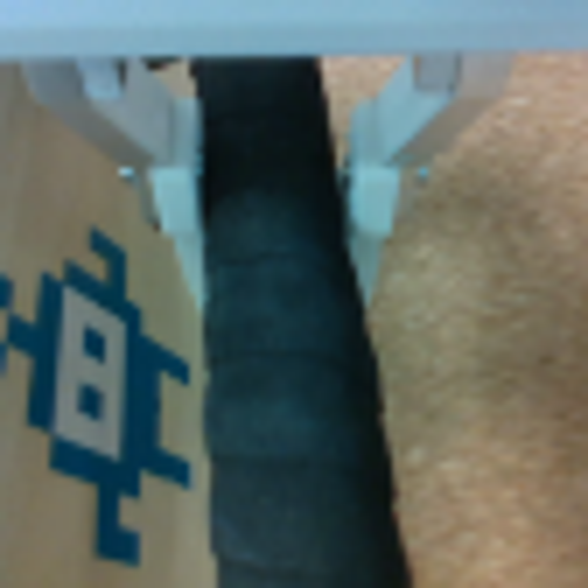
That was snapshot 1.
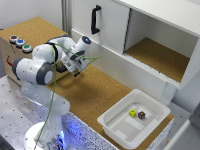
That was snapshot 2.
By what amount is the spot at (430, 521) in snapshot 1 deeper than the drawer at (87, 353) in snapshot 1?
9.5 cm.
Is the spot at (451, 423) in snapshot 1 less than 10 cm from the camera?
No.
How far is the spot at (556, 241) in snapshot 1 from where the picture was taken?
27.7 cm.
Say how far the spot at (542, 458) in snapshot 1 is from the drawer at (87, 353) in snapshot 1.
15.9 cm.
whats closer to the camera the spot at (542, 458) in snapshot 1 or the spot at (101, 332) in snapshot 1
The spot at (101, 332) in snapshot 1.
